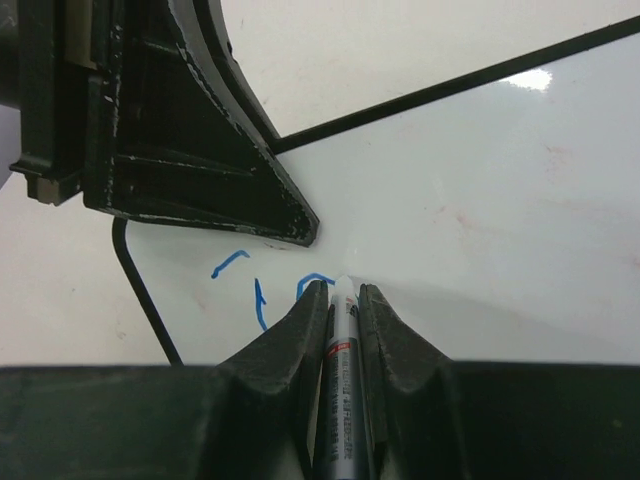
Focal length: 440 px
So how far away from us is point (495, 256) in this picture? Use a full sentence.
Point (495, 256) lies at roughly 17.0 centimetres from the camera.
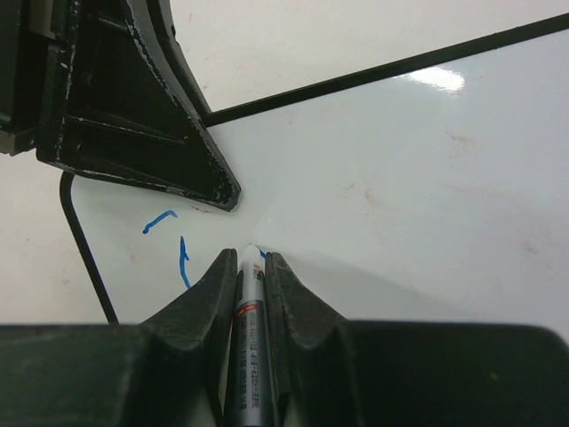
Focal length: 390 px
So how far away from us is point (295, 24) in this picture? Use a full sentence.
Point (295, 24) lies at roughly 47.3 centimetres from the camera.
